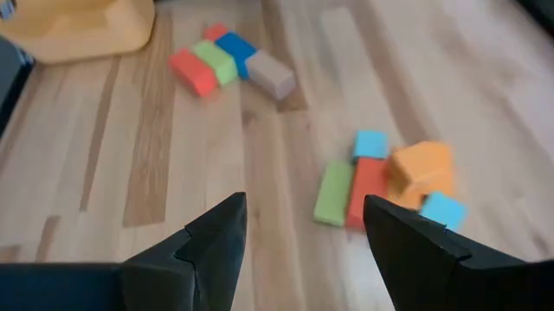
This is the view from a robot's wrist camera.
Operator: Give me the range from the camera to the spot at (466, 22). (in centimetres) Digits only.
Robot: 38.7
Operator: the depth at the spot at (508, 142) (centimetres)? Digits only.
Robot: 29.2
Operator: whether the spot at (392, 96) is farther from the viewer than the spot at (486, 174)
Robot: Yes
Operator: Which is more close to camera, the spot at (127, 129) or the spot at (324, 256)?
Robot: spot at (324, 256)
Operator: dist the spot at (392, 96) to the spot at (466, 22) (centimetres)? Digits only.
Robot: 17.6
